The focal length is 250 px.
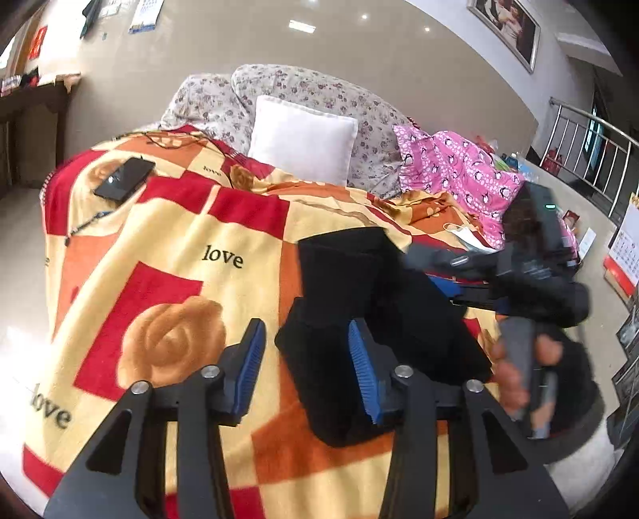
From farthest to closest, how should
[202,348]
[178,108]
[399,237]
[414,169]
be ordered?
[414,169], [178,108], [399,237], [202,348]

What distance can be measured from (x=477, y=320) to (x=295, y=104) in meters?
0.930

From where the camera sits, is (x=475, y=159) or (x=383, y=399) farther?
(x=475, y=159)

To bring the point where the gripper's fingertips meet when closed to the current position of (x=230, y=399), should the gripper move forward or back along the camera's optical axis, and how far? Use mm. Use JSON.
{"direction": "back", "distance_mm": 62}

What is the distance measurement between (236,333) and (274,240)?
15.4cm

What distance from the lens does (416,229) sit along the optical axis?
30.22 inches

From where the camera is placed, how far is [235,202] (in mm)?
346

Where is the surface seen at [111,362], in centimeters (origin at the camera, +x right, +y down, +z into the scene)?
(-17.0, 8.8, 14.9)

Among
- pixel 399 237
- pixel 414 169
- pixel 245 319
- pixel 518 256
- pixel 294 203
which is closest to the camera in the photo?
pixel 518 256

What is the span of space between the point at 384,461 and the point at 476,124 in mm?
1852

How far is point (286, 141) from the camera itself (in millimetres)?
781

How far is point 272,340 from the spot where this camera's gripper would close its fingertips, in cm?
12.1

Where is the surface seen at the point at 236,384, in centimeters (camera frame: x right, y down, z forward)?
(-2.4, 4.2, 7.4)

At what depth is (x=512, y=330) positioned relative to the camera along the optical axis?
140 mm

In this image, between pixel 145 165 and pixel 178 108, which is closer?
pixel 145 165

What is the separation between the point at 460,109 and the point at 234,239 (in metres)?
1.631

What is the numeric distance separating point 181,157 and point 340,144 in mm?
565

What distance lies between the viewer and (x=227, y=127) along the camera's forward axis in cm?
81.2

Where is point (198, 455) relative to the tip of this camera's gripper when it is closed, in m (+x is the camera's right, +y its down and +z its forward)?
(-0.027, 0.013, -0.088)

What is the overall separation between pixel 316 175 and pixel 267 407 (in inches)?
30.25

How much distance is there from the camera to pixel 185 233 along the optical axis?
29.0 cm

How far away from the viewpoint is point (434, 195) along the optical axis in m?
0.861

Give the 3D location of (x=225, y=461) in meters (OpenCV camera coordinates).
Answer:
(-0.059, 0.147, 0.128)

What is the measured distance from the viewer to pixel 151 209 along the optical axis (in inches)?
10.86

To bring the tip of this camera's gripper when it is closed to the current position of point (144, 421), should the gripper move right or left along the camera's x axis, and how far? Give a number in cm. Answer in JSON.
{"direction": "left", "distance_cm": 4.8}

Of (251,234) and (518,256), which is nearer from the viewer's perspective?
(518,256)

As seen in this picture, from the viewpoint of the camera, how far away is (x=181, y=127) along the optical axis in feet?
2.545
